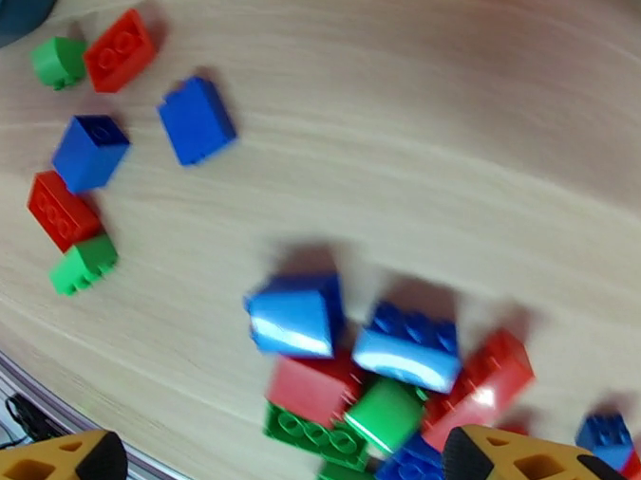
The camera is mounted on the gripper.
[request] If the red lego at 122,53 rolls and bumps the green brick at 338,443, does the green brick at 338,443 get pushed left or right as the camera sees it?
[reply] Right
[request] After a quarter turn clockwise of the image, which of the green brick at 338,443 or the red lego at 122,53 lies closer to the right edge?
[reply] The red lego
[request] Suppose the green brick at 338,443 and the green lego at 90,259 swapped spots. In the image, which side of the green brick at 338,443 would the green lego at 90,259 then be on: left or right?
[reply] Right
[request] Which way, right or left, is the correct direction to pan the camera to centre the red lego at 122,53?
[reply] Left
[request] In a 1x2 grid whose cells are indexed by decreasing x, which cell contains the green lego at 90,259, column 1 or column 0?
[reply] Column 1
